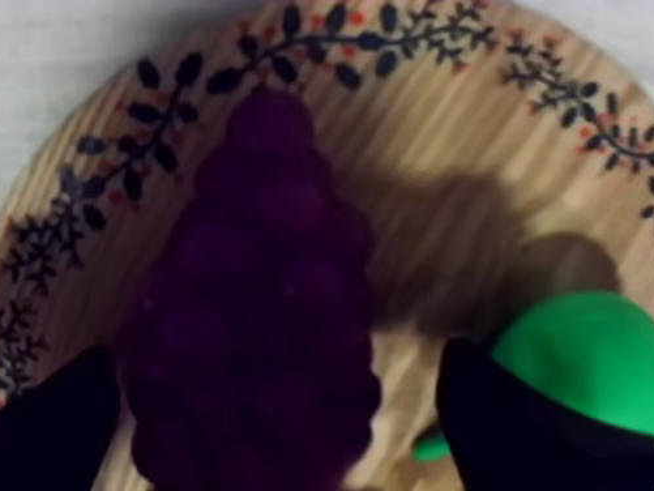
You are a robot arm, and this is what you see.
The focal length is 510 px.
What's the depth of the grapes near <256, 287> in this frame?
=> 9.8 centimetres.
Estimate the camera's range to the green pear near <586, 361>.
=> 12.1 centimetres.
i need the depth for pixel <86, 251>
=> 12.0 centimetres.
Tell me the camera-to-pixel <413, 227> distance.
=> 14.1 centimetres.
